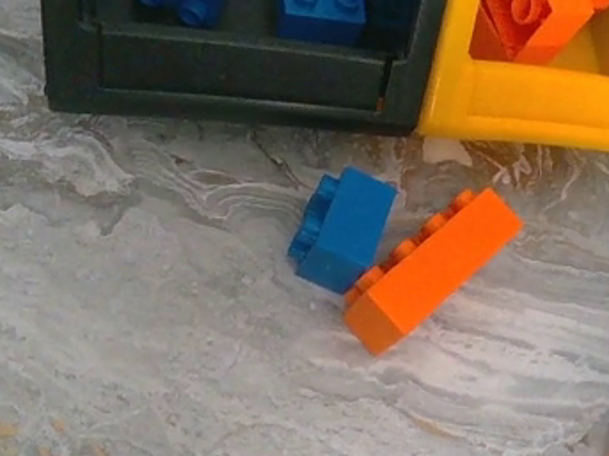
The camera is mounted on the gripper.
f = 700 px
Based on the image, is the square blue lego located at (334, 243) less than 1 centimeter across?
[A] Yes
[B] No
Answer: B
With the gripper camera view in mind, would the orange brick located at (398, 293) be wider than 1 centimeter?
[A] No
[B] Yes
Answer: B
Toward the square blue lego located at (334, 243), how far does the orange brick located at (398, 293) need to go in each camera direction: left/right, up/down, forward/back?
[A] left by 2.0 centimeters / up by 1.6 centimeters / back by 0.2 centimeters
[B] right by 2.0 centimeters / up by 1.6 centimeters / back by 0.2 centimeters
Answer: A
